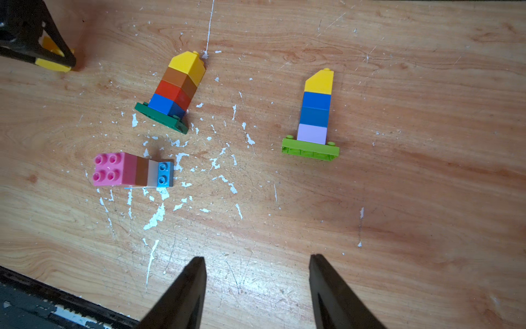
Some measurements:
In a mirror-image copy of this photo, is the yellow brick near column 318, row 84 to the right or left of the top pink brick near column 116, row 166?
Answer: left
Would the yellow brick near column 318, row 84 have a bigger row number than the top pink brick near column 116, row 166 in an image array where row 0 is the top?
Answer: no
Hit the top pink brick near column 116, row 166 from its right side, as seen in the image: would it move toward the picture's middle?
Answer: no
